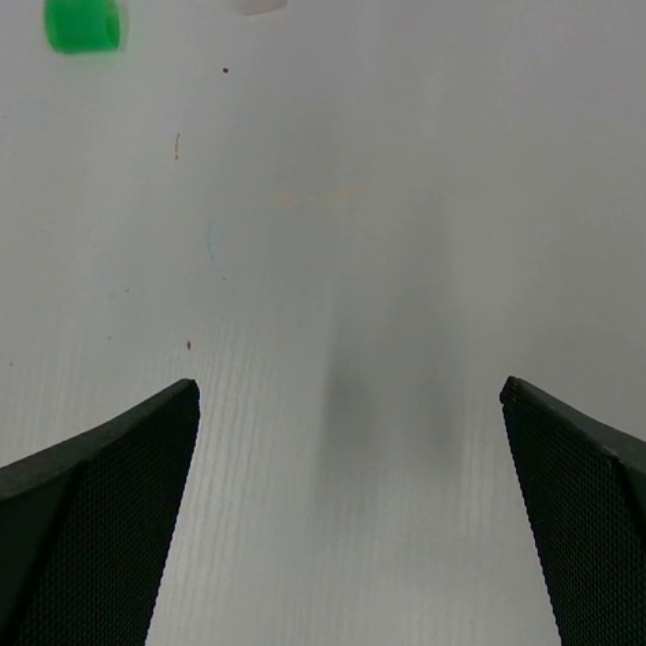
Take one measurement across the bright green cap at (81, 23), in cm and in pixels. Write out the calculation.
Physical size ≈ 3.3 cm
Edges: (46, 27), (118, 20)
Size in the image = √((118 - 46)² + (27 - 20)²) = 72 px
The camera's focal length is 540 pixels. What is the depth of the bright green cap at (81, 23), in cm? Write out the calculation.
Distance from the camera = focal length × physical size / size in the image = 540 × 3.3 / 72 = 24.8 cm
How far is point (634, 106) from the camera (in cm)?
25.9
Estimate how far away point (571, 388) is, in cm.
24.5
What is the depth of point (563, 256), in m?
0.252
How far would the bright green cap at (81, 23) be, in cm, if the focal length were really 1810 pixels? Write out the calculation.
Distance from the camera = focal length × physical size / size in the image = 1810 × 3.3 / 72 = 83.0 cm
